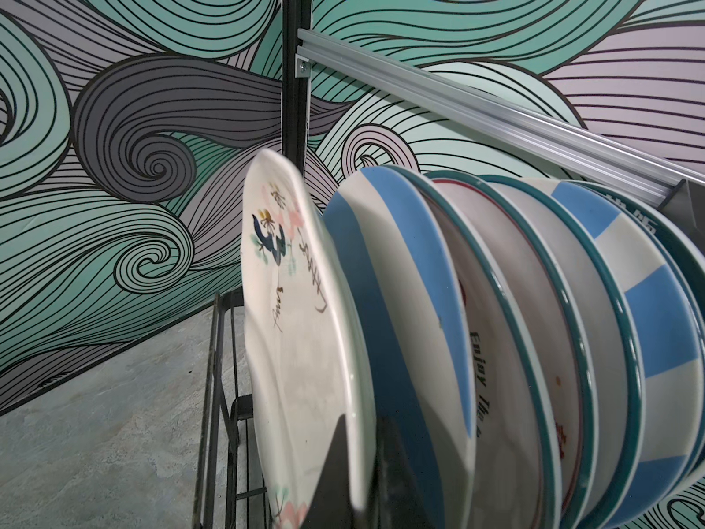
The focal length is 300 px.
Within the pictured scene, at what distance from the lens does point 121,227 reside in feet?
1.403

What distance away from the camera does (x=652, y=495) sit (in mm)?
126

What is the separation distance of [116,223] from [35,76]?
0.168 metres

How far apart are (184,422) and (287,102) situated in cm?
47.2

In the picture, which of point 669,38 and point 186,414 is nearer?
point 669,38

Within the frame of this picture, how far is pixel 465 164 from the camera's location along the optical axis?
1.205ft

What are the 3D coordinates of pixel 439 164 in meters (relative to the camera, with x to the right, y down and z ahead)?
(0.117, -0.126, 0.391)

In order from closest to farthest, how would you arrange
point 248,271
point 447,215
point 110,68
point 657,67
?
point 447,215 → point 248,271 → point 657,67 → point 110,68

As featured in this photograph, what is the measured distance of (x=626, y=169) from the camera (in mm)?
244

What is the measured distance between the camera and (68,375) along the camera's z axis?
475 mm

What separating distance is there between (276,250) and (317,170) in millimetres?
437

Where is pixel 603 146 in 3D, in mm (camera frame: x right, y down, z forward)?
(217, -96, 247)

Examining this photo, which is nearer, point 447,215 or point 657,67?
point 447,215

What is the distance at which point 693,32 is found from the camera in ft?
0.692

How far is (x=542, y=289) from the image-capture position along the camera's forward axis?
108mm

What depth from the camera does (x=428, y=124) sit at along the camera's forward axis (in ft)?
1.246

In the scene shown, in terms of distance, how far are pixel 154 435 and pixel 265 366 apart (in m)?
0.311

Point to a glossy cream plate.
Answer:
(296, 321)
